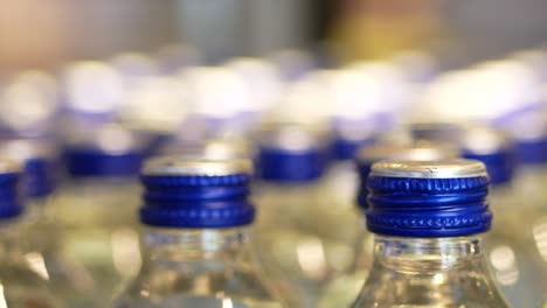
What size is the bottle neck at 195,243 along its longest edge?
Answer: 27 mm
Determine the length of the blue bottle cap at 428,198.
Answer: 27 mm
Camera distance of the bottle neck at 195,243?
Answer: 452 mm
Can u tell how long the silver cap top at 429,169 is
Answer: 27 mm
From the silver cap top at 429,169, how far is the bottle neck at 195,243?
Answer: 78 mm
